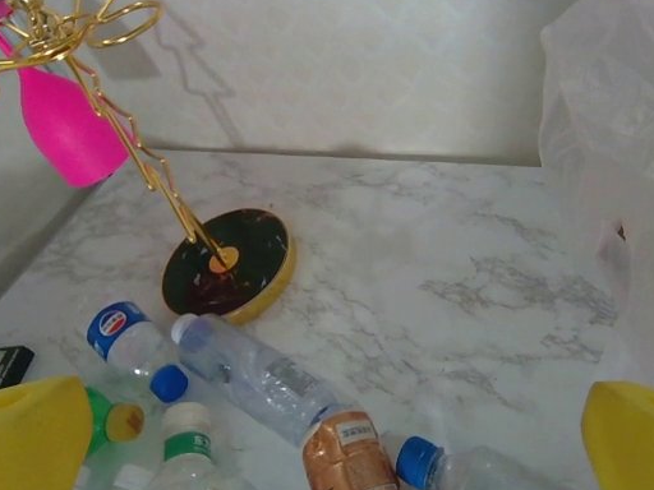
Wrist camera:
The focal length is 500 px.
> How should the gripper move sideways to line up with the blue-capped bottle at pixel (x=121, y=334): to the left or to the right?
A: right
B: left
B
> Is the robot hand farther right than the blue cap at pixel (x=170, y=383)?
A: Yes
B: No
A
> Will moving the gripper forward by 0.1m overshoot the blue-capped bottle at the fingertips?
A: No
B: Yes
A
